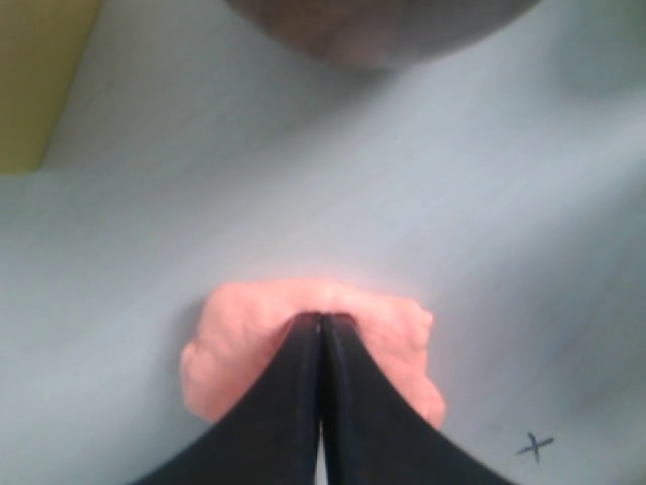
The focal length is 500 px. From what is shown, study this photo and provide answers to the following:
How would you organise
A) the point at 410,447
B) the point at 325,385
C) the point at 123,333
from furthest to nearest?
the point at 123,333 → the point at 325,385 → the point at 410,447

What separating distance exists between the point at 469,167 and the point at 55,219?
0.109 m

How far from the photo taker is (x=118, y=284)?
13.6 cm

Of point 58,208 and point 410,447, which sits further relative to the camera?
point 58,208

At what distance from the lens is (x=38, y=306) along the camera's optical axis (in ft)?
0.460

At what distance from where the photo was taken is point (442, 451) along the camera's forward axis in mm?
66

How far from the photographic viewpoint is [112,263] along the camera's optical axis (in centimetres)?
13.5

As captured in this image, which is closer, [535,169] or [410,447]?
[410,447]

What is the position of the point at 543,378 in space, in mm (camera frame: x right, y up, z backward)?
(58, -41, -130)

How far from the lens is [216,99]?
124mm

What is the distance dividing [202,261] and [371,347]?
1.96 inches

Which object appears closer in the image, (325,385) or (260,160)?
(325,385)

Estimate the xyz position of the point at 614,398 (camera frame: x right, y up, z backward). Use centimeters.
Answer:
(7.5, -4.6, -12.9)

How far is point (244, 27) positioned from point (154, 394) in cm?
10.2

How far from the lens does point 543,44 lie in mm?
114

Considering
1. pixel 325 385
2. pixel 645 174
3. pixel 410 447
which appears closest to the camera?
pixel 410 447

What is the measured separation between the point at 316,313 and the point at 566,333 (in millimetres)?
64

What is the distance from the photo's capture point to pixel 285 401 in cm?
7.9

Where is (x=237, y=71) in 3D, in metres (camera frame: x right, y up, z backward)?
(-0.020, 0.036, -0.122)

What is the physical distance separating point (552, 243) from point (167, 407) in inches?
4.46

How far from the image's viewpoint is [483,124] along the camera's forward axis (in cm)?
11.9

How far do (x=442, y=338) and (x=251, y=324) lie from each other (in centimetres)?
5.0

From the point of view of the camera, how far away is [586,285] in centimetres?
12.4
